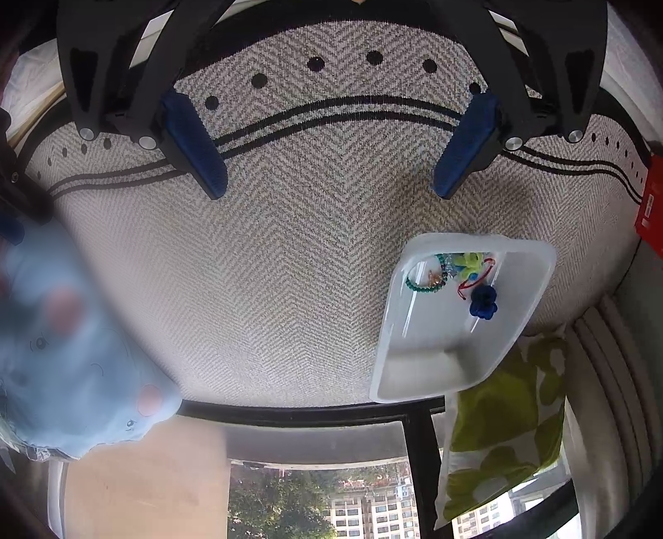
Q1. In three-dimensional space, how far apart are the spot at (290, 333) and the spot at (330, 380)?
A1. 6.1 in.

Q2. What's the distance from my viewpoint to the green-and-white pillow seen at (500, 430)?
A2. 12.5 in.

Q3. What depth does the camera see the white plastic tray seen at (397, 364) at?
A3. 15.2 in.

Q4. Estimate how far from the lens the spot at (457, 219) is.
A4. 10.0 in.

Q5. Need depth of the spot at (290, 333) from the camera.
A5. 13.9 in.

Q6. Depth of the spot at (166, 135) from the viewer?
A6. 2.4 in.

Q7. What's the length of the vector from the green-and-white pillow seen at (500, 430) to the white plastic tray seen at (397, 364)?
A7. 10.0 in.

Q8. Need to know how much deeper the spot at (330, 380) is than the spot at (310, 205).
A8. 7.9 in.

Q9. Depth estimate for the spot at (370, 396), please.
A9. 13.3 in.

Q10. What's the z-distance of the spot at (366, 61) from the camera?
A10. 6.2 in.

